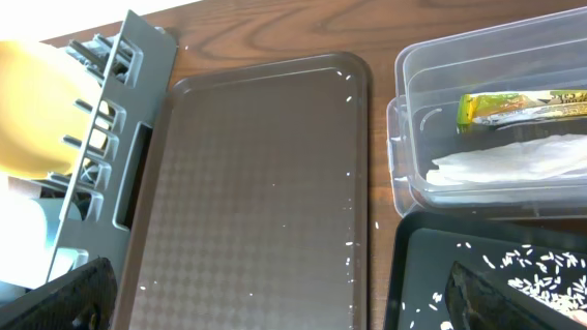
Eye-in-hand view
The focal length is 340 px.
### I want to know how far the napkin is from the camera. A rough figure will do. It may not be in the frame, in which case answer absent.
About 30 centimetres.

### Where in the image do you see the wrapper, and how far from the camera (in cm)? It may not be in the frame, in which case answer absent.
(528, 105), 31 centimetres

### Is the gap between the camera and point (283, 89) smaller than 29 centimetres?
No.

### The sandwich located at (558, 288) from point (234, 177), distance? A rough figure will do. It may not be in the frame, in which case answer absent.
absent

